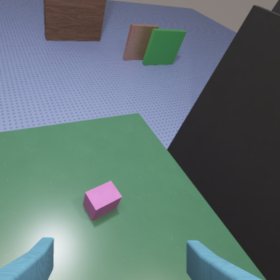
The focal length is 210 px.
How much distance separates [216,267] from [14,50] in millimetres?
2559

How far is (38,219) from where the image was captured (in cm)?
36.0

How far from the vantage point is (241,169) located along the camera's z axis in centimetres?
73.2

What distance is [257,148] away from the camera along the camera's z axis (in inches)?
26.81

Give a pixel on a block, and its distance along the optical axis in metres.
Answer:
(101, 200), 0.378 metres

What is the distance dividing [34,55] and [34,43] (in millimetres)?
306

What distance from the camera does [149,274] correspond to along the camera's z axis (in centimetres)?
36.3

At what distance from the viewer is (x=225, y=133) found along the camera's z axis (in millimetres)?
759

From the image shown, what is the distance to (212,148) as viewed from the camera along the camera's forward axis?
2.653 feet

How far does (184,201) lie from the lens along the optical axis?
1.638 feet

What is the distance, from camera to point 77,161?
0.481 metres

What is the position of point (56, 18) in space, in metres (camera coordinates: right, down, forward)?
(-0.960, -1.380, 2.265)

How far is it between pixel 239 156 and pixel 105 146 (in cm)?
44.9

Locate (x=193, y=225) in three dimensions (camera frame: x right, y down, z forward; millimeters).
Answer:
(111, 185, 462)

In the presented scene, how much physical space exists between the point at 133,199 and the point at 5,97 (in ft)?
5.109
